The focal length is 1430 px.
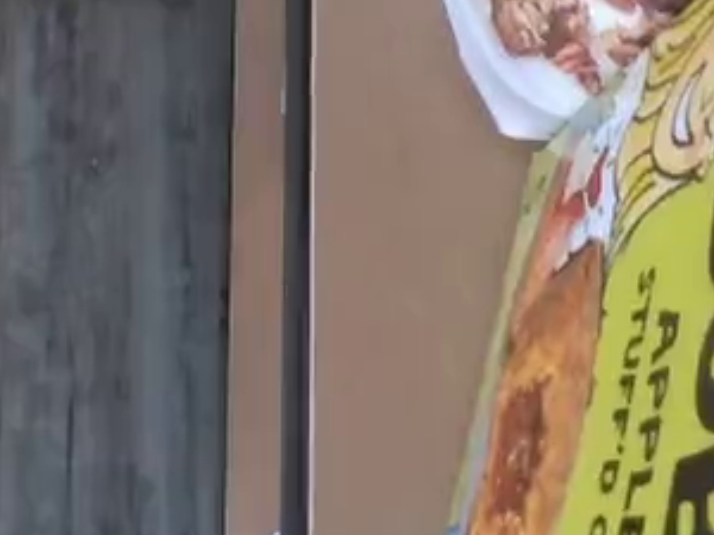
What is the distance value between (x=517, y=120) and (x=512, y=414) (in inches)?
3.23

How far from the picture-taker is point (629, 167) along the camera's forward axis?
0.828 feet

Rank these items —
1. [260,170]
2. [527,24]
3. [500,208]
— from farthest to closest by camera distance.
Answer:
[260,170] → [500,208] → [527,24]

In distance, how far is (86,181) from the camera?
105.3 cm

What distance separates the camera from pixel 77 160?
105.6 cm

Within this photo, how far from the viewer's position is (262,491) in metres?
0.951

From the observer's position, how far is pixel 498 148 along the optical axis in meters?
0.336

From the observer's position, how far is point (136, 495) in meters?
1.002

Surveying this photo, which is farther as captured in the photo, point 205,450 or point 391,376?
point 205,450

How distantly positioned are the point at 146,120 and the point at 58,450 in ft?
0.824

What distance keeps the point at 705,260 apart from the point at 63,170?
890 millimetres

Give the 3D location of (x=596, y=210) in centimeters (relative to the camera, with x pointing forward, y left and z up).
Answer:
(26.3, -4.4, 1.1)

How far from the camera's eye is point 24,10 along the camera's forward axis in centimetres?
108.1

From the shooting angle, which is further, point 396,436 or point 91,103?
point 91,103

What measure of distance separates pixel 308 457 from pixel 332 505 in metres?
0.012

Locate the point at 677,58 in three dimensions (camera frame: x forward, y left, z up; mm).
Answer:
(248, -56, 37)

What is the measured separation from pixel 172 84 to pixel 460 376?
794 mm

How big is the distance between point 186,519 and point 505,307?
722 millimetres

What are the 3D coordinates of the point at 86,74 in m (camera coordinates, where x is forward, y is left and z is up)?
(1.074, 0.202, 0.144)

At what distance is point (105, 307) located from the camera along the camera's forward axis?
1032 mm

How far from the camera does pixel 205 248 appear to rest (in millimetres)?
1051

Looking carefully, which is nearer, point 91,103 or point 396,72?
point 396,72

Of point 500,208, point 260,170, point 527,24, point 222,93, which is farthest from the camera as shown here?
point 222,93
